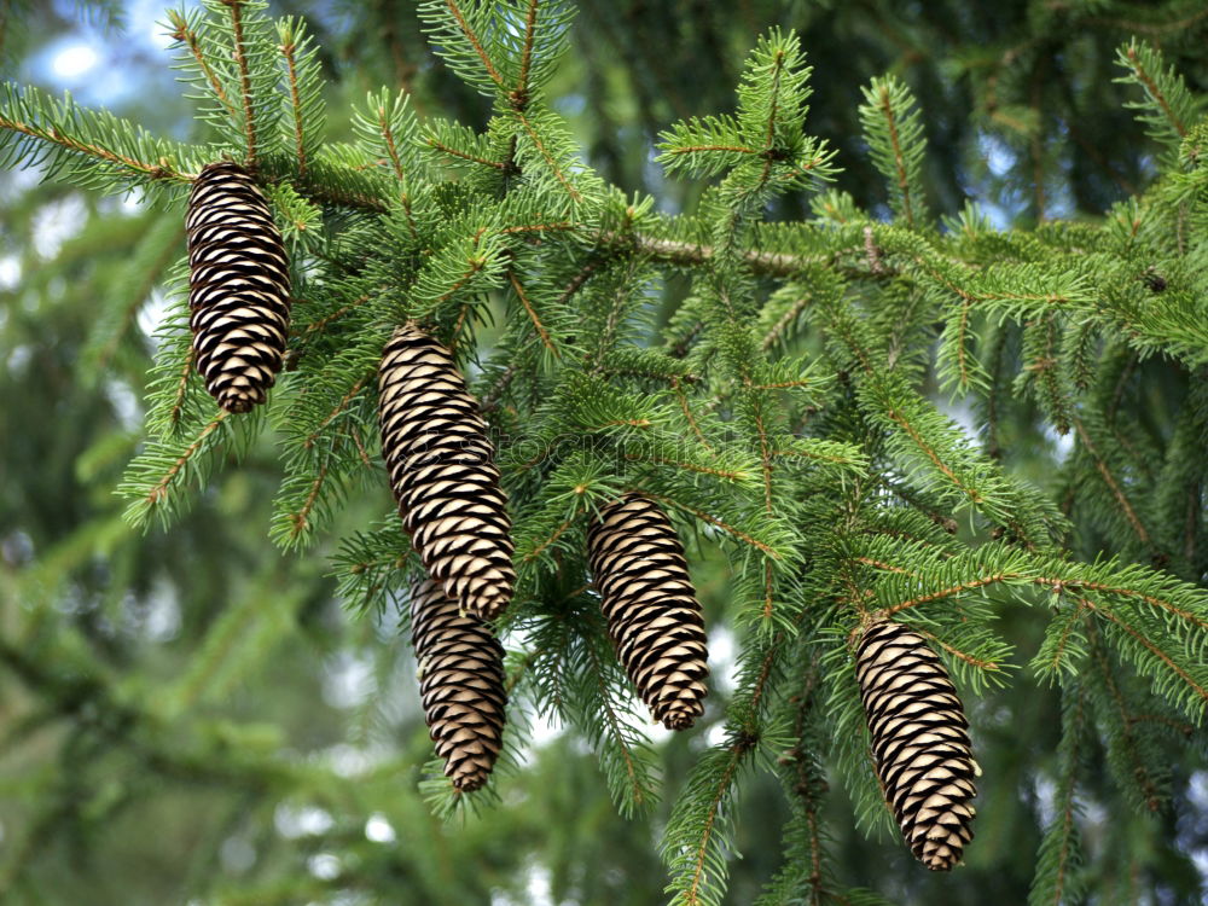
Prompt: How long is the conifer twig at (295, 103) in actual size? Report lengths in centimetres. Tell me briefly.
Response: That's around 6.0 cm.

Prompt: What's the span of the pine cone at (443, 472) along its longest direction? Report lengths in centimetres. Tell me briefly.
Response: Best guess, 12.3 cm.

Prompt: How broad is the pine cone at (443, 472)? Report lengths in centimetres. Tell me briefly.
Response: Around 4.2 cm across.

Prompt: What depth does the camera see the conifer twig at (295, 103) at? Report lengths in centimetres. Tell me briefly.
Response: Close to 71.8 cm.

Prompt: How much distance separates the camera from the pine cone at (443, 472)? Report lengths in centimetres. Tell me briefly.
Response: About 66.9 cm.

